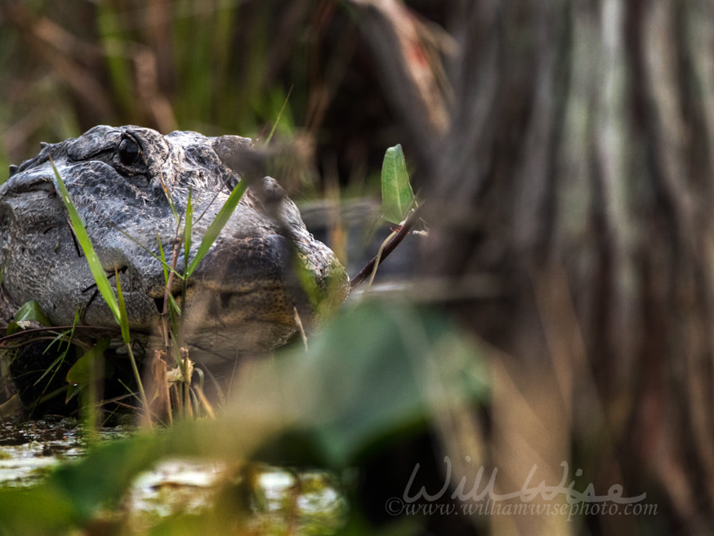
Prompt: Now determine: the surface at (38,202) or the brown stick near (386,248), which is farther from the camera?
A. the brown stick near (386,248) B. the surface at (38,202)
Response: B

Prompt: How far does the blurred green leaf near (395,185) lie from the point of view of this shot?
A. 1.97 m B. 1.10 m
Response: B

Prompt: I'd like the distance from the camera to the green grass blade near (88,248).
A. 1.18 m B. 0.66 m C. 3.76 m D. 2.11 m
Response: A

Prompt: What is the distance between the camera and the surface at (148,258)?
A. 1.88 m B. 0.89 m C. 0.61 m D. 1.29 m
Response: D

